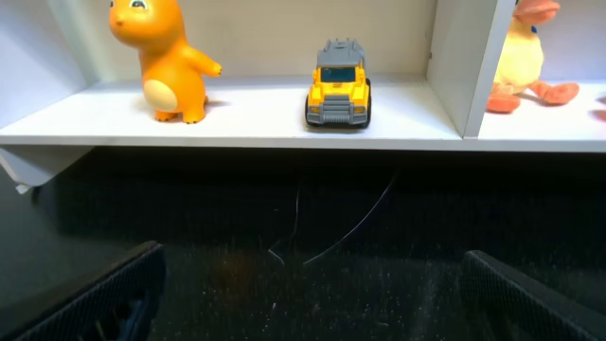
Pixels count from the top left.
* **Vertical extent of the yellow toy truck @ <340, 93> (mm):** 74
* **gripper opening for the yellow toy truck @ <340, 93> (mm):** 55
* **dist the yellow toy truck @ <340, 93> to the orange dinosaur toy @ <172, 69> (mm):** 177
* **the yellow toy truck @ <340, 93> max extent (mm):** 82
